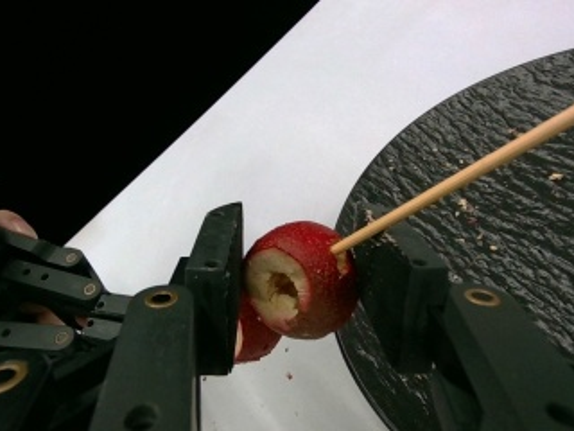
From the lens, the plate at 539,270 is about 156 mm away.
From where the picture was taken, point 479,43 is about 277 mm away.
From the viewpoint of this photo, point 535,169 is 182 mm away.
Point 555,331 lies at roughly 141 mm from the camera.
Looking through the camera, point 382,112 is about 289 mm away.
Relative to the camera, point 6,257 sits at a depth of 174 mm.
